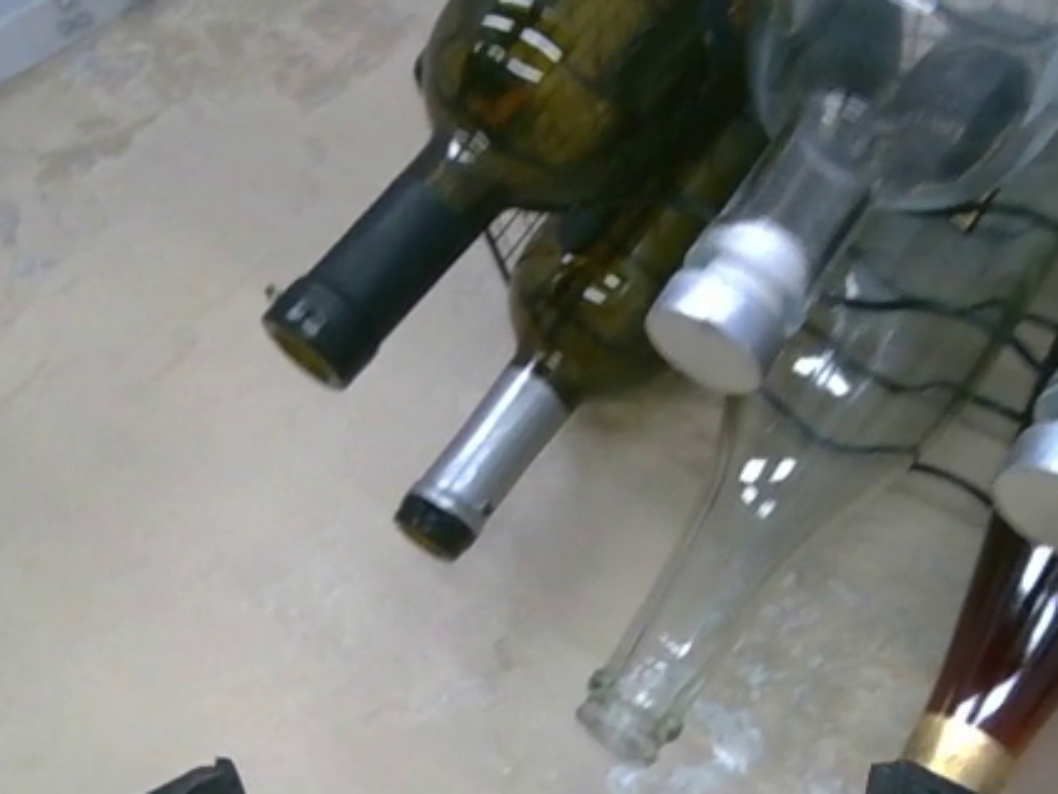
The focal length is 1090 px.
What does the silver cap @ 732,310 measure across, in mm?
30 millimetres
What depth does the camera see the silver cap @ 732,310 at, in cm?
25.4 centimetres
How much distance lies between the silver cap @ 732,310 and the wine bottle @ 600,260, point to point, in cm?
14.2 centimetres
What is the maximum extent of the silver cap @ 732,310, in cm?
4.2 centimetres
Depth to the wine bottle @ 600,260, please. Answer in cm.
38.7 centimetres
